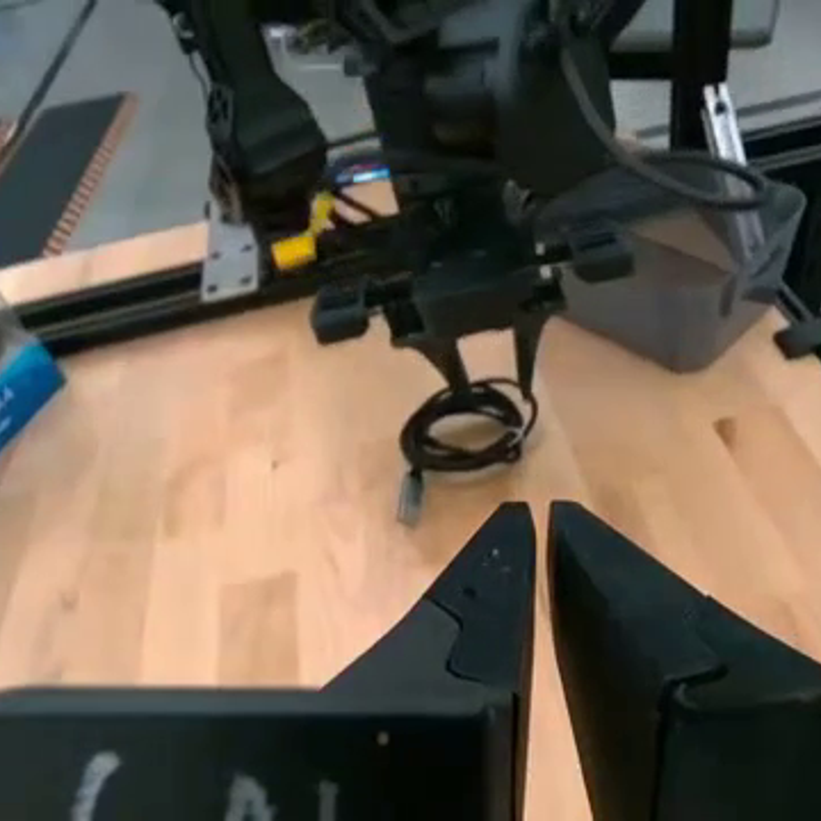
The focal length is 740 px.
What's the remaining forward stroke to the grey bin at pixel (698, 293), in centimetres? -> About 36.8cm.
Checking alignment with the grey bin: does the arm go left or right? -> Right.
